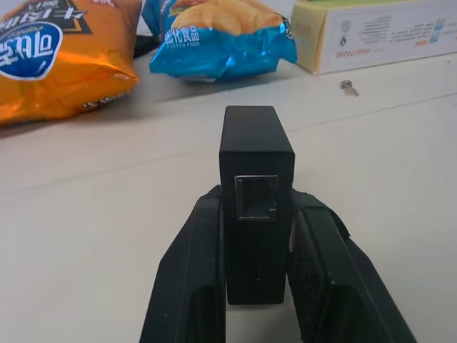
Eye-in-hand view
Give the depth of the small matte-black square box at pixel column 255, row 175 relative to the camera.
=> 8 cm
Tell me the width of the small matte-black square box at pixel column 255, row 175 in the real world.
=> 2 cm
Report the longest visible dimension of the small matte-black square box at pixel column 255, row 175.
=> 7 cm
